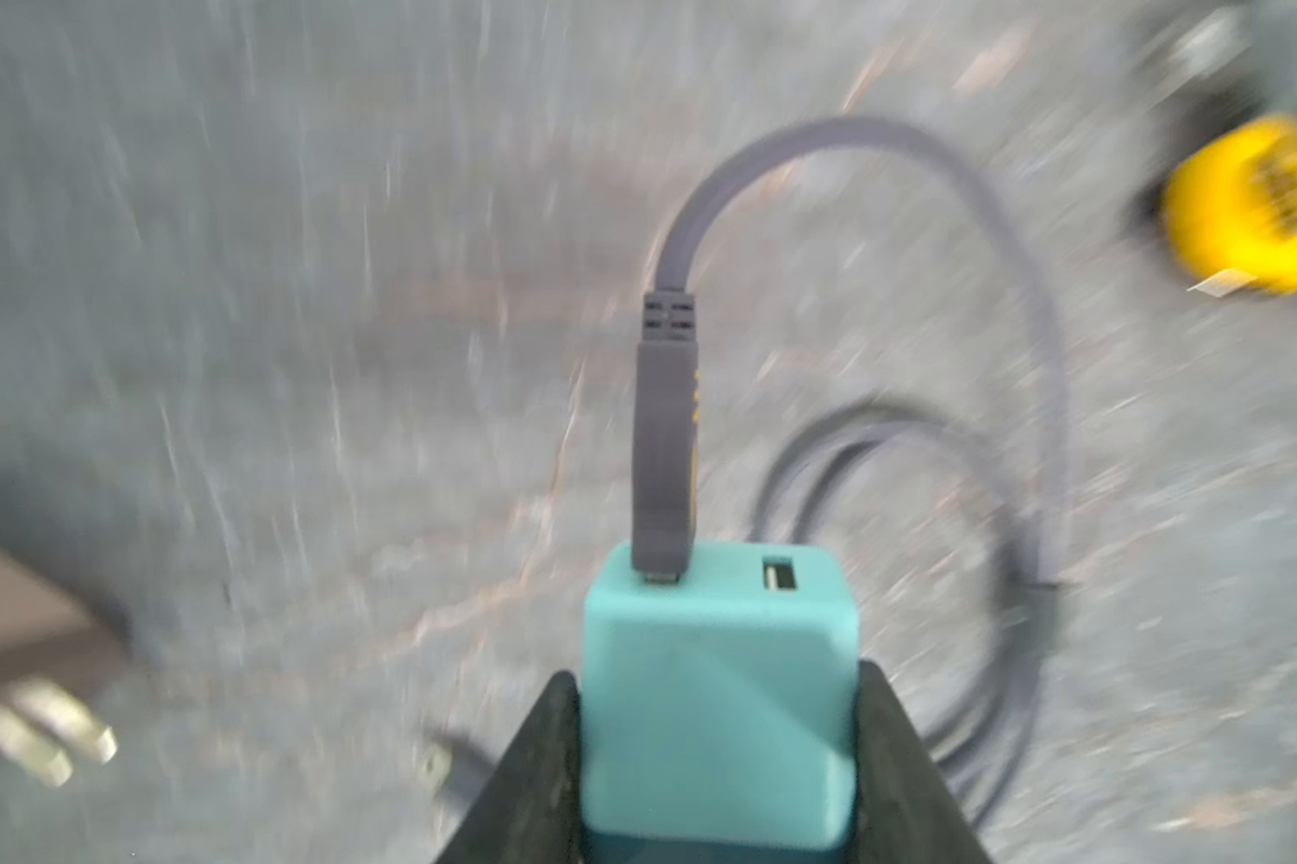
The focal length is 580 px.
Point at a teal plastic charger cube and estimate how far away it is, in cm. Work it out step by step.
Position in the image: (719, 684)
Opposite edges: (582, 723), (854, 730)
Size in pixels = sqrt((854 - 582)**2 + (730 - 723)**2) = 272 px
Actual size ~ 3.8 cm
Distance from the camera = focal length * actual size / size in pixels = 580 * 3.8 / 272 = 8.1 cm
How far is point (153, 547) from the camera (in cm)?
17.0
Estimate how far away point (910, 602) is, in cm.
20.7
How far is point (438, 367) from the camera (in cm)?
19.2
